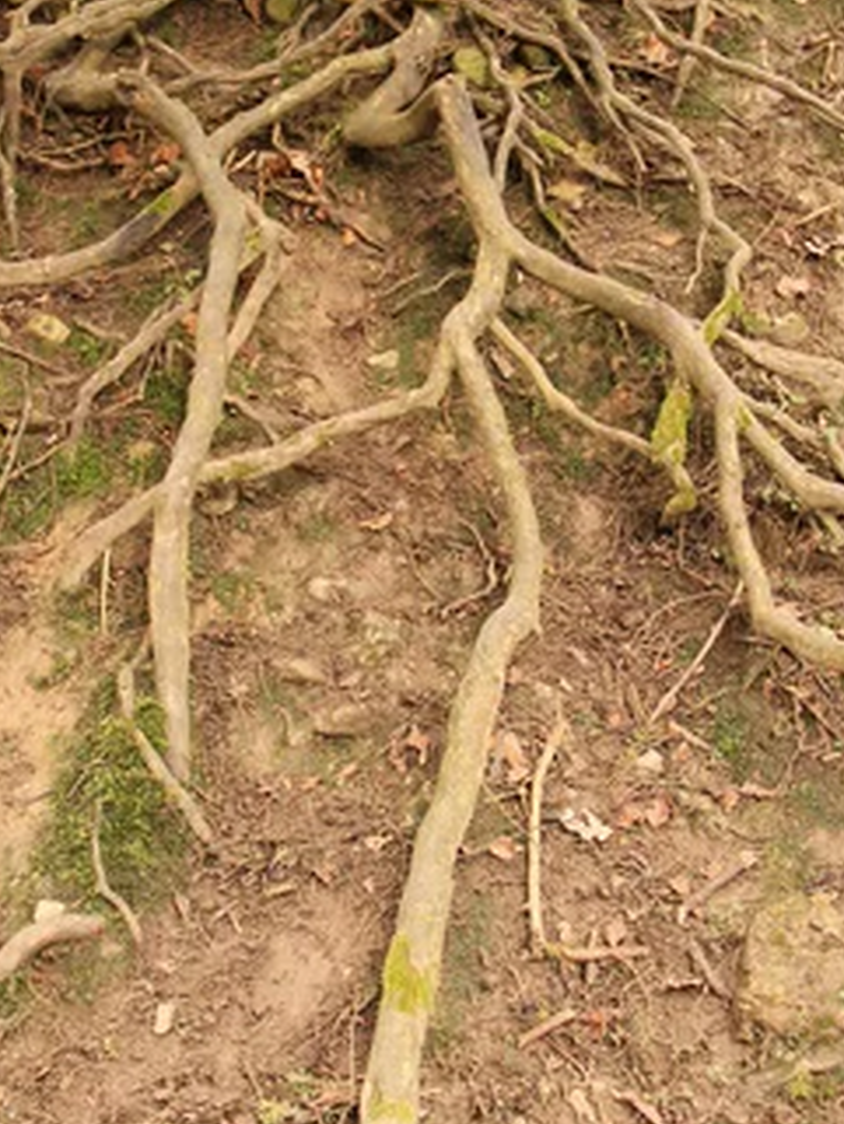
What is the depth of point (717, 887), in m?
4.180
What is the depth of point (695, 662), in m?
4.535
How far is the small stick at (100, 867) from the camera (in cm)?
406.2
